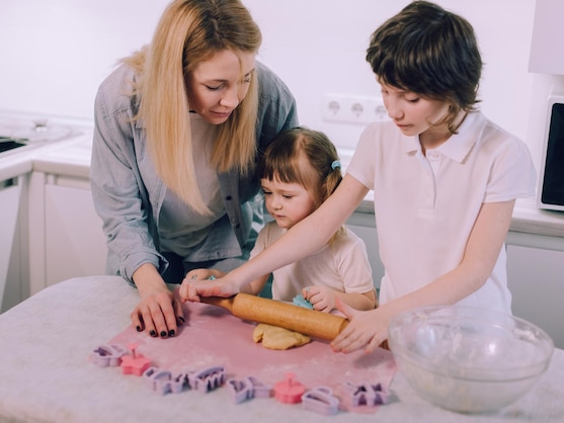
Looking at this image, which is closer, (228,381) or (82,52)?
(228,381)

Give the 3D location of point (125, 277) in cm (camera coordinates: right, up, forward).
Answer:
(-30, -13, 143)

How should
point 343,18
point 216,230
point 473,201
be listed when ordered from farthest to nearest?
point 343,18 > point 216,230 > point 473,201

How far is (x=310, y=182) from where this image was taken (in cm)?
152

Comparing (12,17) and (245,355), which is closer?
(245,355)

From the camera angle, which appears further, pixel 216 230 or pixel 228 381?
pixel 216 230

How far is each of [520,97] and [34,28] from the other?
1623 mm

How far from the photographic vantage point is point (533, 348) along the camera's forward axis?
1098mm

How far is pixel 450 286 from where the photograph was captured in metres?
1.18

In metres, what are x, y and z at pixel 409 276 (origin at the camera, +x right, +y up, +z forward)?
(0.24, -0.12, 1.37)

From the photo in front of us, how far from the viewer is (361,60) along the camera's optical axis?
224cm

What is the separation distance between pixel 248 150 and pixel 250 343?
1.63 feet

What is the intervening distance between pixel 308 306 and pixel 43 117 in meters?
1.64

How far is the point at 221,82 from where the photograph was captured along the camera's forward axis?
4.54 feet

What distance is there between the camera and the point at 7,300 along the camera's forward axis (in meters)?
2.26

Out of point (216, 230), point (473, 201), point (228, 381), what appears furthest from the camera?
point (216, 230)

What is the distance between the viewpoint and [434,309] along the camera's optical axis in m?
1.15

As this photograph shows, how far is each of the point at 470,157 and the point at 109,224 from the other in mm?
741

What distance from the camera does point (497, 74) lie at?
212 cm

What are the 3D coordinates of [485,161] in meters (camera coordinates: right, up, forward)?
(0.34, 0.08, 1.23)

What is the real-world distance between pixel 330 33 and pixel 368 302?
1043 millimetres

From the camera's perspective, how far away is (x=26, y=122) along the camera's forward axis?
2.53 metres

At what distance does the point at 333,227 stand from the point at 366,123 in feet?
3.18
